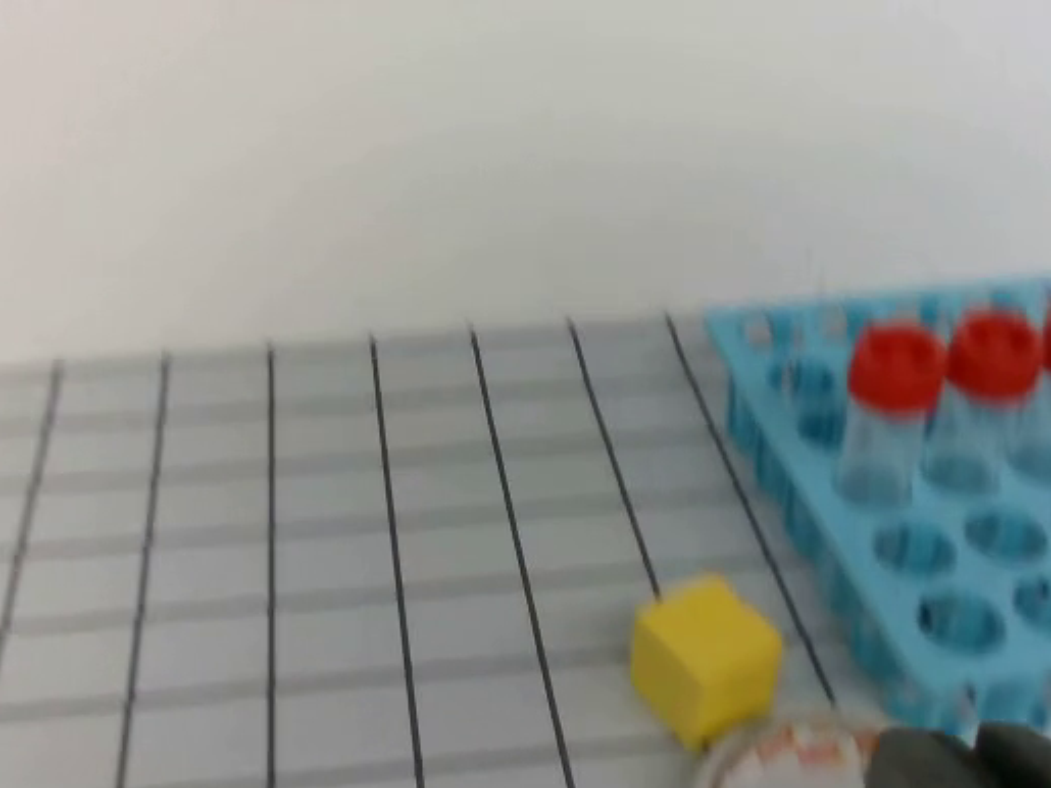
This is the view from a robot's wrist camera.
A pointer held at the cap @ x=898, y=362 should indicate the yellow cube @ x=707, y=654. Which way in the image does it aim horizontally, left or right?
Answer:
left
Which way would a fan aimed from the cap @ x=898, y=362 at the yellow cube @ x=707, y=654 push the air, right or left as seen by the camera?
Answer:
left
